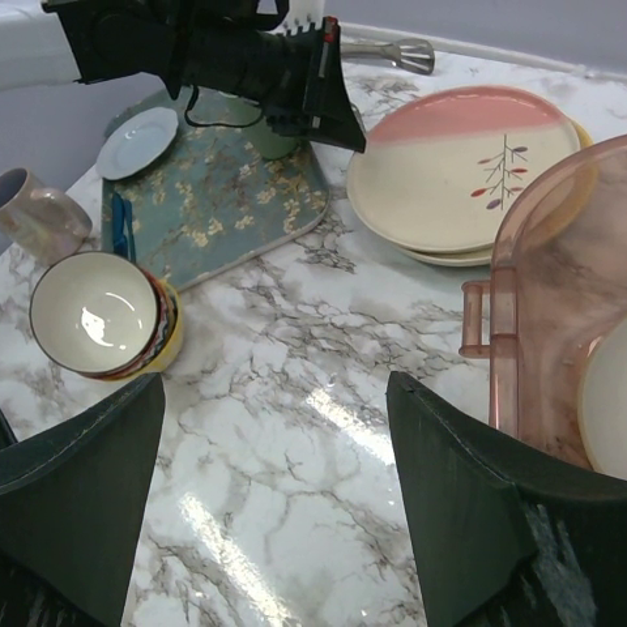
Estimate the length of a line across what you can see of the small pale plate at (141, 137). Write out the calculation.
True span ≈ 14.5 cm
Edges: (104, 176), (170, 110)
Apparent span = √((170 − 104)² + (176 − 110)²) = 93 px
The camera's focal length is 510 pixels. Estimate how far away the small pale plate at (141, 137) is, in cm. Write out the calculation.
Depth = focal length × true span / apparent span = 510 × 14.5 / 93 = 79.5 cm
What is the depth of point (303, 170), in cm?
62.8
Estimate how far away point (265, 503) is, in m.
0.433
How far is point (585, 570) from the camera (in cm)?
5.3
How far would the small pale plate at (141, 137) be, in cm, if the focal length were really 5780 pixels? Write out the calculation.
Depth = focal length × true span / apparent span = 5780 × 14.5 / 93 = 901.2 cm
